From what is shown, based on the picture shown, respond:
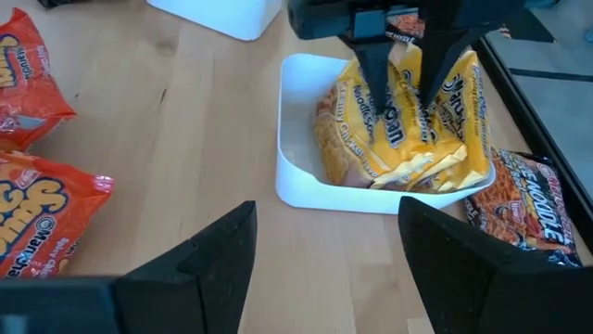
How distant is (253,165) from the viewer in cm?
31.8

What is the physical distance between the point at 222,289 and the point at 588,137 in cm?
250.4

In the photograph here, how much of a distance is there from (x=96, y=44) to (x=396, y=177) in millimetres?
388

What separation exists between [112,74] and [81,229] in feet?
0.672

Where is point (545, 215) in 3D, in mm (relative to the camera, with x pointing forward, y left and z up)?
(307, -257, -52)

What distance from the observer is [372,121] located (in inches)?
10.22

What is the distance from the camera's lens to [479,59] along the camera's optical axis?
498 mm

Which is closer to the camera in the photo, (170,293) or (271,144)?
(170,293)

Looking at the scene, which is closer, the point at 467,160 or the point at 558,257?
the point at 467,160

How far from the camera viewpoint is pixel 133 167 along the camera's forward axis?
0.295 m

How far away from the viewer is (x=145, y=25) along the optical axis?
0.404m

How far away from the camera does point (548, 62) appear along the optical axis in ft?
7.233

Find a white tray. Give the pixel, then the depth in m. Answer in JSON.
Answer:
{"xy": [296, 176], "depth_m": 0.246}

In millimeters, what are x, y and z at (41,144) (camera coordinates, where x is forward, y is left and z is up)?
(290, 249, 21)

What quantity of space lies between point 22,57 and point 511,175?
498 millimetres

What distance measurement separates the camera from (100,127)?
311mm

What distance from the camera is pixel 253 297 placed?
0.252 m

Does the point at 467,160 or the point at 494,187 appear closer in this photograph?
the point at 467,160
